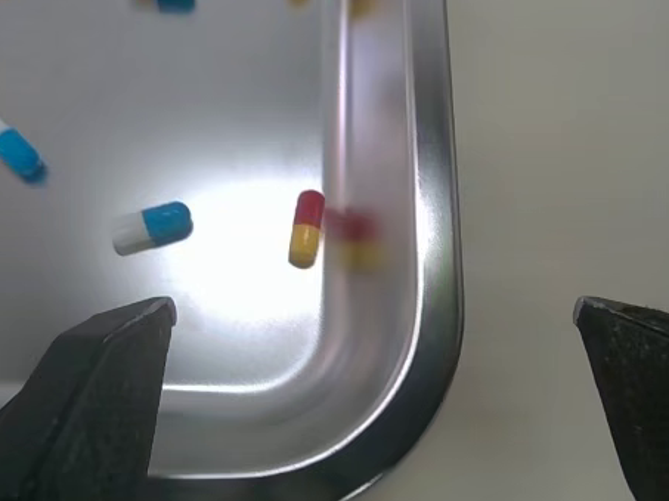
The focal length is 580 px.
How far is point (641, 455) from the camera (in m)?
0.082
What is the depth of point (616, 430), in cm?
8.9
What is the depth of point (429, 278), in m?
0.133
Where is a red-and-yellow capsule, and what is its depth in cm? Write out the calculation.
Position in the image: (310, 207)
Edges: (300, 268), (313, 190)
Apparent size = √((313 − 300)² + (268 − 190)²) = 79 px
Real size ≈ 2.1 cm
Distance from the camera = focal length × real size ÷ apparent size = 580 × 2.1 ÷ 79 = 15.4 cm
